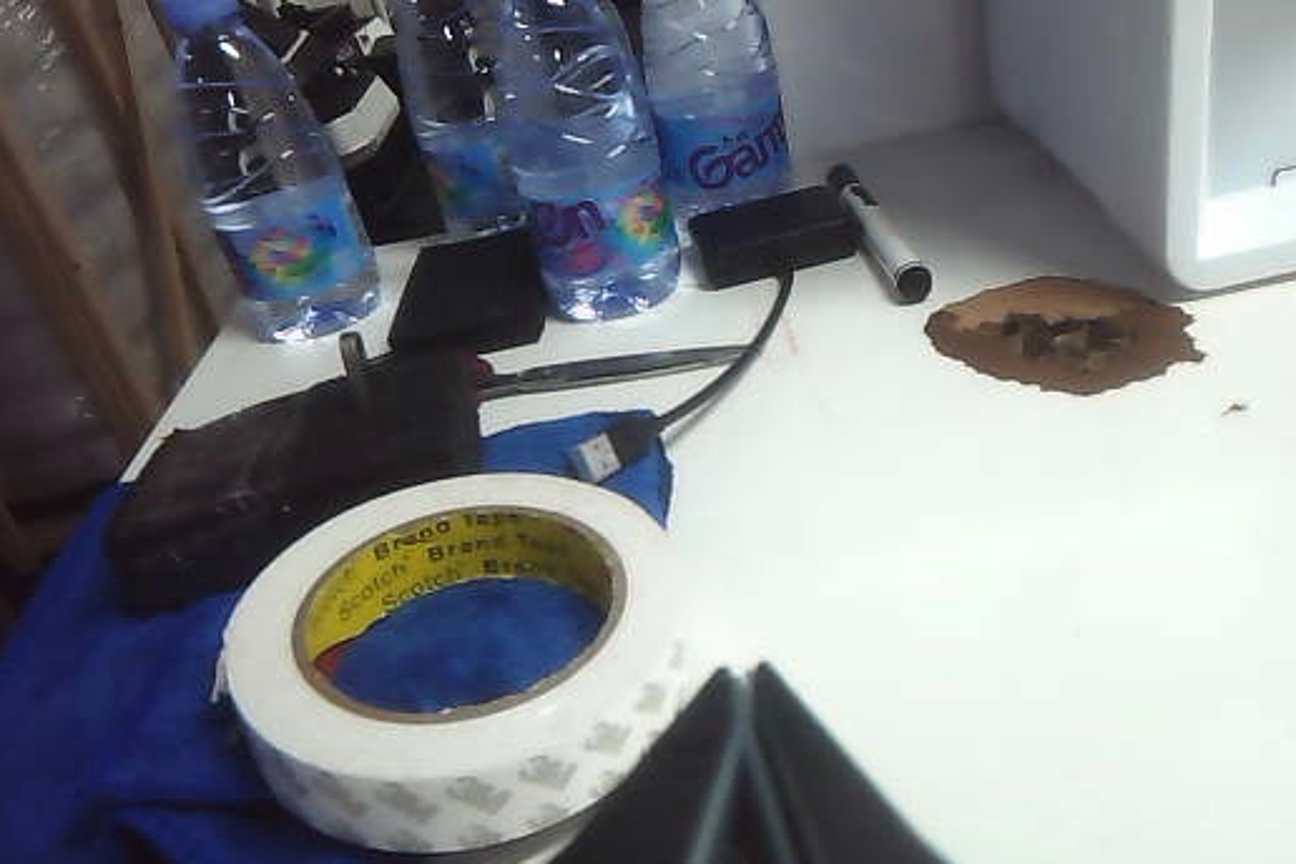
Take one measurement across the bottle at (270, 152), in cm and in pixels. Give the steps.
Physical size ≈ 6.1 cm
Endpoints: (198, 181), (322, 133)
Apparent size = √((322 − 198)² + (181 − 133)²) = 133 px
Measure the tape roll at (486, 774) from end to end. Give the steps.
Physical size ≈ 11.0 cm
Endpoints: (235, 702), (675, 629)
Apparent size = √((675 − 235)² + (702 − 629)²) = 446 px
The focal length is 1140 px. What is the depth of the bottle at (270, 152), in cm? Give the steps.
Depth = focal length × physical size ÷ apparent size = 1140 × 6.1 ÷ 133 = 52.3 cm
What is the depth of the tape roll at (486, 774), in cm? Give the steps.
Depth = focal length × physical size ÷ apparent size = 1140 × 11.0 ÷ 446 = 28.1 cm
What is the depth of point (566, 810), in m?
0.283
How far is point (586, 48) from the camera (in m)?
0.482
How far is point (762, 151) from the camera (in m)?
0.591
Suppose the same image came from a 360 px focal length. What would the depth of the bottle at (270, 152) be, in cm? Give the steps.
Depth = focal length × physical size ÷ apparent size = 360 × 6.1 ÷ 133 = 16.5 cm
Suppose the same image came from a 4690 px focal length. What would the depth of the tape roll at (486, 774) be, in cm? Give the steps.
Depth = focal length × physical size ÷ apparent size = 4690 × 11.0 ÷ 446 = 115.7 cm
